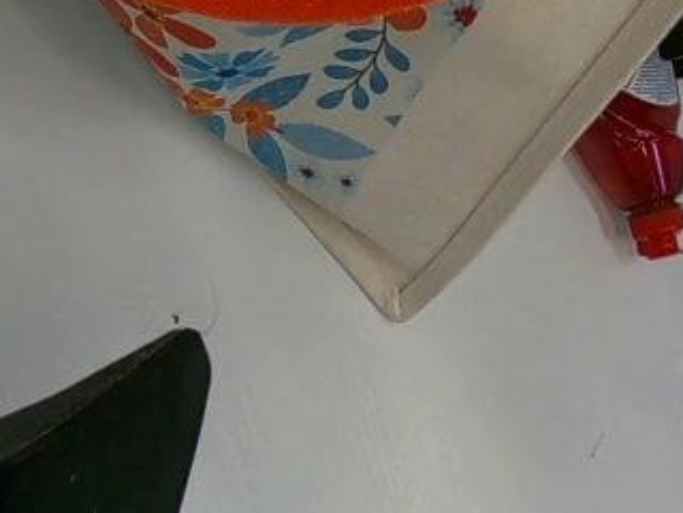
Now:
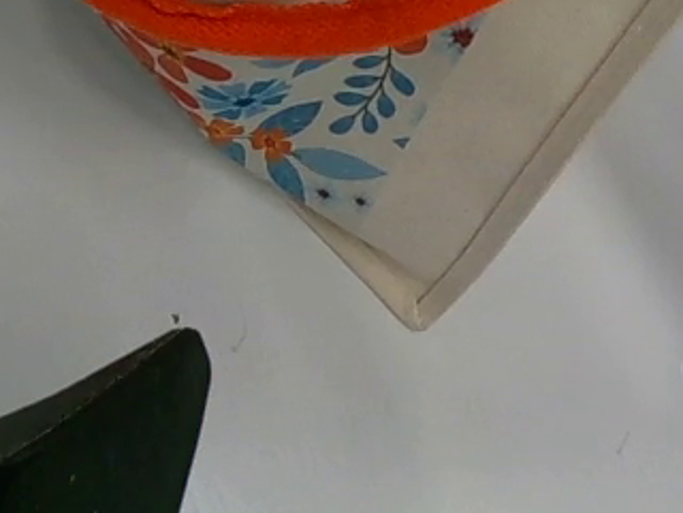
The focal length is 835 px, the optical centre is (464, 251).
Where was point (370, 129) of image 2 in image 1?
[360, 105]
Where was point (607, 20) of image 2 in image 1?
[621, 2]
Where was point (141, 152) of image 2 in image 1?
[112, 117]
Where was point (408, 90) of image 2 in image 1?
[403, 66]
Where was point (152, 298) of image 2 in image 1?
[117, 273]
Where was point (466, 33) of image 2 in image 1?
[469, 10]
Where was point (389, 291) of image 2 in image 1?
[368, 278]
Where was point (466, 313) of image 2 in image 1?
[445, 304]
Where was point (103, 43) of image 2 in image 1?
out of view
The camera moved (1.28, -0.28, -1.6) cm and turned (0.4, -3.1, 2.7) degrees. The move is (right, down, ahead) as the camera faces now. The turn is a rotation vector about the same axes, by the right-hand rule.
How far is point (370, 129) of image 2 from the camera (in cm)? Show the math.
Match in image 1: (360, 105)
Lens distortion: small
Without the rotation = (360, 105) rotated by (-0.4, 3.1, -2.7) degrees = (399, 116)
Disparity in x = 399 − 370 = 29 px
Pixels from centre = 399 − 464 = -65 px
Depth = (focal length × move right − pixels from centre × move ahead) / disparity = (835 × 1.28 − (-65) × (-1.6)) / 29 = (1068.8 − 104) / 29 = 964.8 / 29 = 33.3 cm
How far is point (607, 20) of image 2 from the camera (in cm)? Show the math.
Match in image 1: (621, 2)
Lens distortion: small
Without the rotation = (621, 2) rotated by (-0.4, 3.1, -2.7) degrees = (656, -3)
Disparity in x = 656 − 607 = 49 px
Pixels from centre = 656 − 464 = 192 px
Depth = (focal length × move right − pixels from centre × move ahead) / disparity = (835 × 1.28 − 192 × (-1.6)) / 49 = (1068.8 − (-307.2)) / 49 = 1376 / 49 = 28.1 cm
